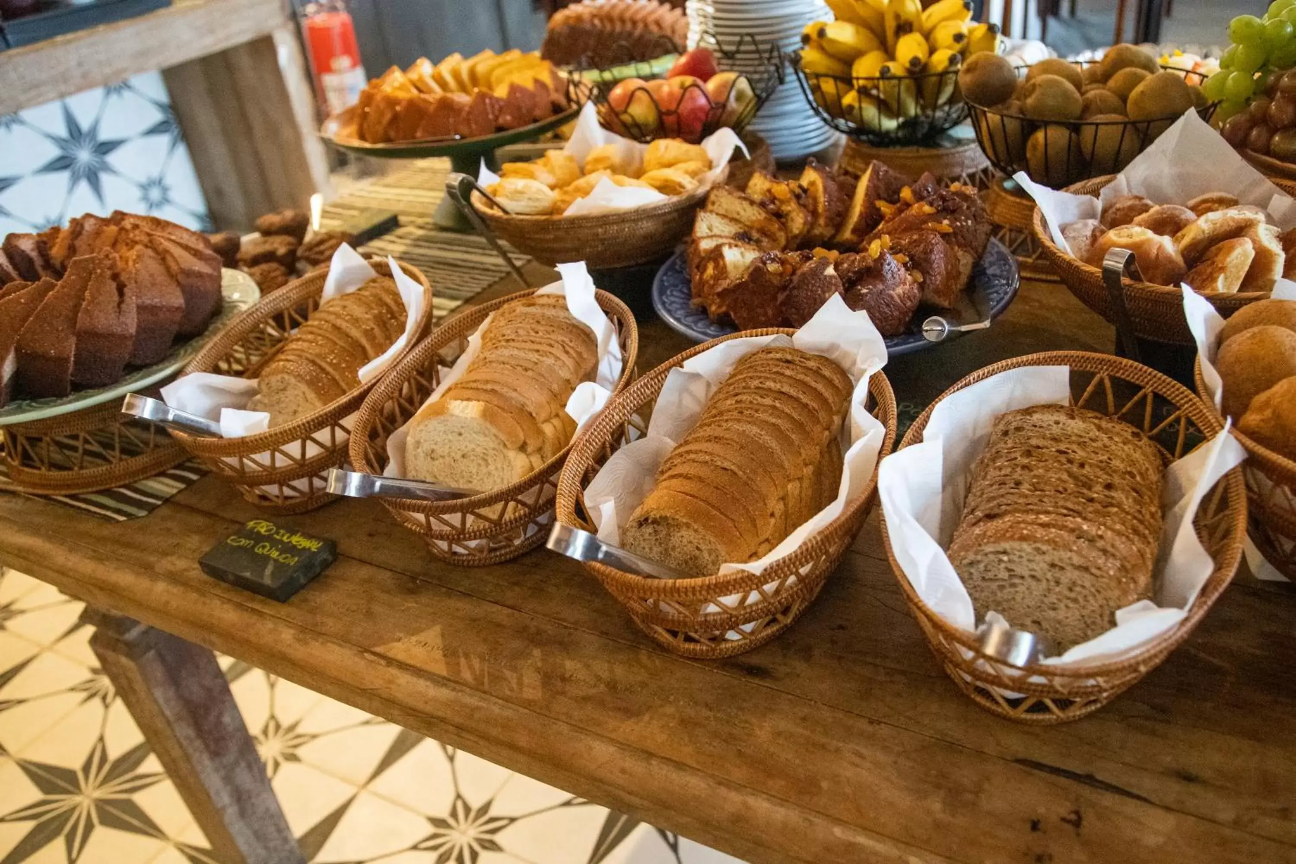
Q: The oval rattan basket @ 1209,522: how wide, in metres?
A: Roughly 0.239 m
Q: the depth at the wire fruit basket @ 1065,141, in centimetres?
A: Roughly 125.4 cm
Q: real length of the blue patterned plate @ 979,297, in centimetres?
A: Roughly 34.2 cm
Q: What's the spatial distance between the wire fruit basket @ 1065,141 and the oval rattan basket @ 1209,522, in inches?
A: Roughly 22.4 in
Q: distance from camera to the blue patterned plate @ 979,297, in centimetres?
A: Roughly 117.1 cm
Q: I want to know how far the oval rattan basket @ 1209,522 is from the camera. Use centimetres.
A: Roughly 80.6 cm
